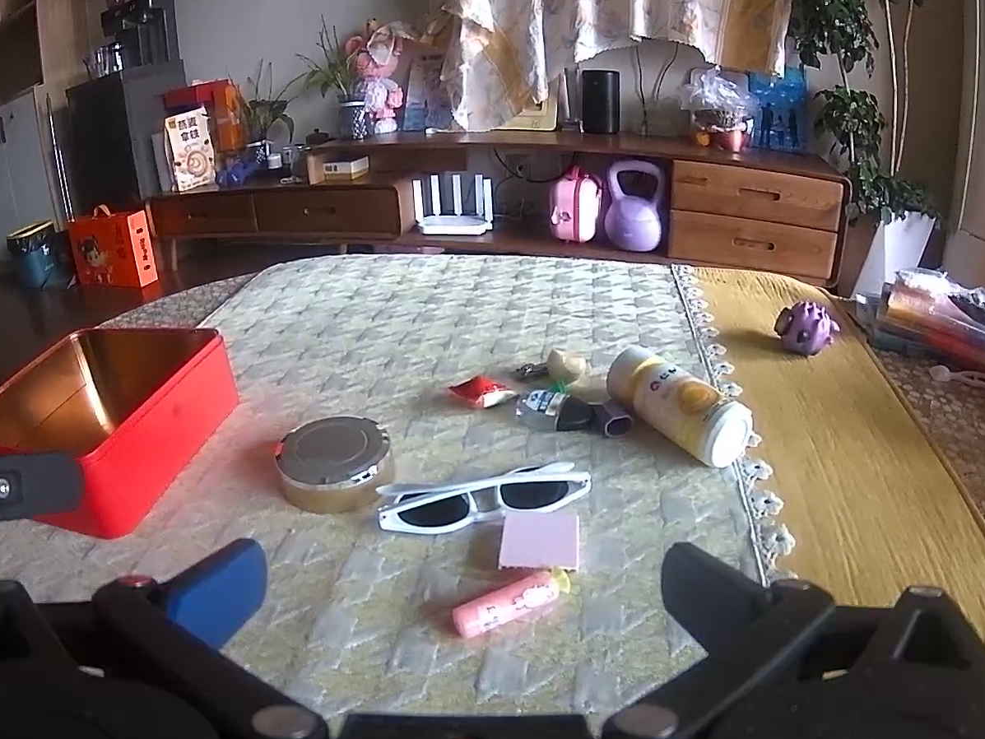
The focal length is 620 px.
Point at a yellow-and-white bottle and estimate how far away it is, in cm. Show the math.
Pixel: (683, 406)
Edge pixels: (660, 434), (697, 378)
Apparent size = sqrt((697 - 660)^2 + (434 - 378)^2) = 67 px
Real size: about 4.5 cm
Depth = focal length * real size / apparent size = 620 * 4.5 / 67 = 41.6 cm
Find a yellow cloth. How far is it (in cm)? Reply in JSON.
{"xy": [850, 484], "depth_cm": 35.7}
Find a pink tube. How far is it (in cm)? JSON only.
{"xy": [504, 601], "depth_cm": 28.4}
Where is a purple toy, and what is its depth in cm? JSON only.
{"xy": [801, 327], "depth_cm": 49.1}
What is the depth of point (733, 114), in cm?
150.6
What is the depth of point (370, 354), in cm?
54.5
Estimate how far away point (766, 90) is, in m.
1.58
